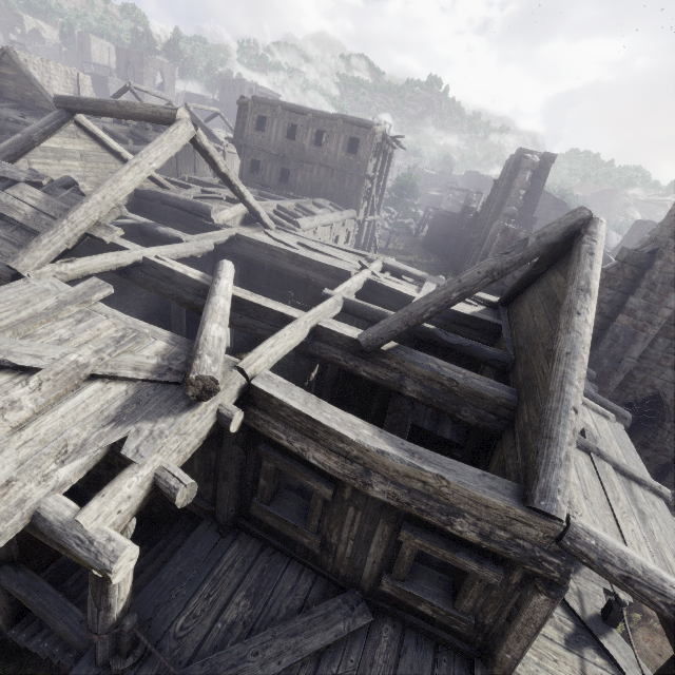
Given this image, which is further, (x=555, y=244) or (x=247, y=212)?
(x=247, y=212)

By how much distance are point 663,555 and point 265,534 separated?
19.1ft

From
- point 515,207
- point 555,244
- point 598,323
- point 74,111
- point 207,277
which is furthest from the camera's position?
point 515,207

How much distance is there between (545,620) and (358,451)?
3185 millimetres

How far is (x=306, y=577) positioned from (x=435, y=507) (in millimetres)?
2889

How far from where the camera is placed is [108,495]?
346 cm

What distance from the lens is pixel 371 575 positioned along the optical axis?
5332 millimetres

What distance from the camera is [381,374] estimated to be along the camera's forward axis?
22.3ft

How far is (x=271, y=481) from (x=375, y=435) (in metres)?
2.03

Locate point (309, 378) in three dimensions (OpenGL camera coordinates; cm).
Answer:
(-63, -92, -763)

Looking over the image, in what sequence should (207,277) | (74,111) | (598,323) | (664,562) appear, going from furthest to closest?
(598,323)
(74,111)
(207,277)
(664,562)

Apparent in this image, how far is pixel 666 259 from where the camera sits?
35.8ft

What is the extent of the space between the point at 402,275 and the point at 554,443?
8492 millimetres

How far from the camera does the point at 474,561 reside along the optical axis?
4375 mm

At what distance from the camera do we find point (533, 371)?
19.6ft

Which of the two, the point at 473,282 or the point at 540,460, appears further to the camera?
the point at 473,282

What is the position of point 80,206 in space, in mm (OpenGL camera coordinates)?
(-5148, 2632, -6766)

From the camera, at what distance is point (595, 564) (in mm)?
3869

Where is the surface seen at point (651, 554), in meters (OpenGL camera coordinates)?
(4.03, -2.78, -4.34)

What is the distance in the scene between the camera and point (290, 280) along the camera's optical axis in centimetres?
1455

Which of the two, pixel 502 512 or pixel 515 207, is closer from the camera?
pixel 502 512

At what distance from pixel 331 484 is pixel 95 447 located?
10.1ft

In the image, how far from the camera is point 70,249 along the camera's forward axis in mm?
6973
